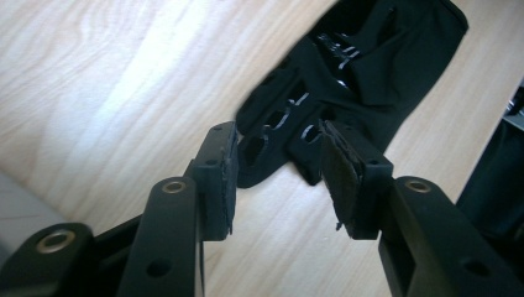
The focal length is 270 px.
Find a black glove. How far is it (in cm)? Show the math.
Pixel: (357, 73)
Opposite edges: (294, 48), (391, 136)
Apparent size = sqrt((391 - 294)^2 + (136 - 48)^2) = 131 px
True size: about 9.3 cm
Distance from the camera = focal length * true size / apparent size = 270 * 9.3 / 131 = 19.2 cm
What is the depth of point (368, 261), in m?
0.185
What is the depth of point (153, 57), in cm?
17.3
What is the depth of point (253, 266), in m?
0.168
